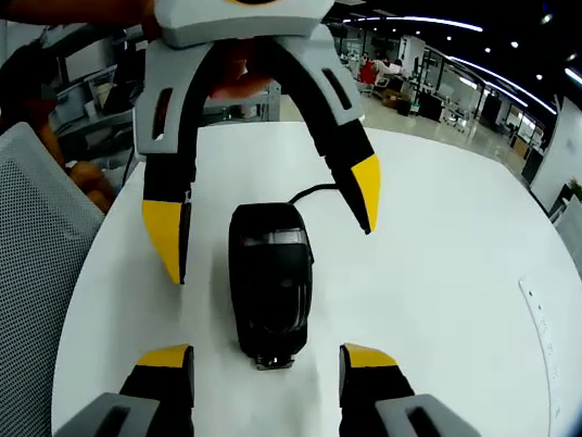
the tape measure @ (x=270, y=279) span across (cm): 4.3
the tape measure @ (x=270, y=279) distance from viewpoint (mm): 110
